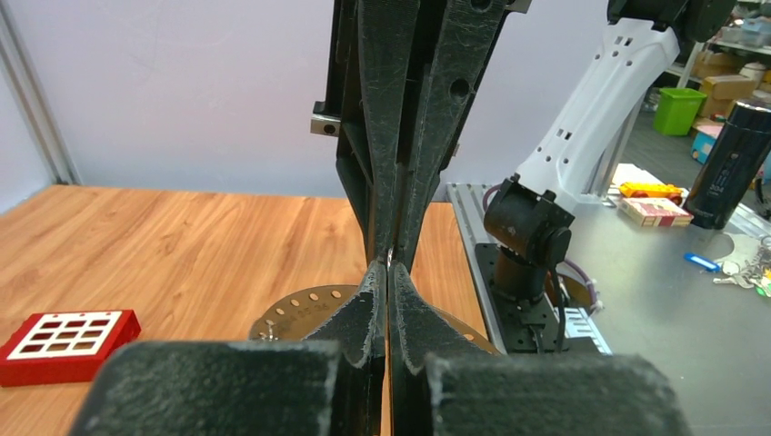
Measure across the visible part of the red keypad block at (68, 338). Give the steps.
Physical span ≈ 7.0 cm
Endpoints: (67, 313), (72, 382)
Apparent span = sqrt((72 - 67)^2 + (382 - 313)^2) = 69 px
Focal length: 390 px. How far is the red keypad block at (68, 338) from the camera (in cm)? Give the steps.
Depth = focal length * physical span / apparent span = 390 * 7.0 / 69 = 39.6 cm
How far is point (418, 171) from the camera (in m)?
0.152
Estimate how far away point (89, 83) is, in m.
0.658
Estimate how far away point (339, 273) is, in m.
0.526
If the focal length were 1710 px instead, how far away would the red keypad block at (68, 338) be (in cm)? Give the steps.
Depth = focal length * physical span / apparent span = 1710 * 7.0 / 69 = 173.5 cm
